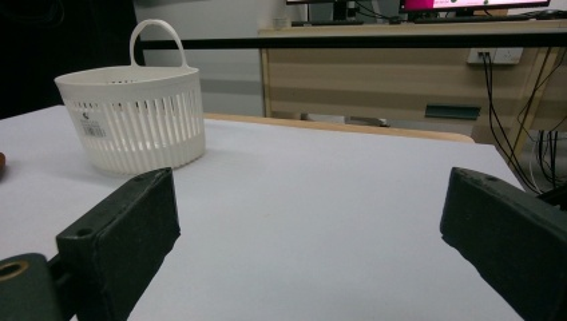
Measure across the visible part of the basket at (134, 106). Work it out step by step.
Real span ≈ 14.3 cm
Edge pixels: (79, 135), (199, 75)
Span in the image = √((199 − 79)² + (135 − 75)²) = 134 px
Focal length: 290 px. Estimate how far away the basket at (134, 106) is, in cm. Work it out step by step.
Depth = focal length × real span ÷ span in the image = 290 × 14.3 ÷ 134 = 30.9 cm
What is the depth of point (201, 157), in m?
0.362
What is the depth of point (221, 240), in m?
0.220
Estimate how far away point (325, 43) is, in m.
1.069
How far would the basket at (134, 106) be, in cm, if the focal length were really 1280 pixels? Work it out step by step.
Depth = focal length × real span ÷ span in the image = 1280 × 14.3 ÷ 134 = 136.6 cm
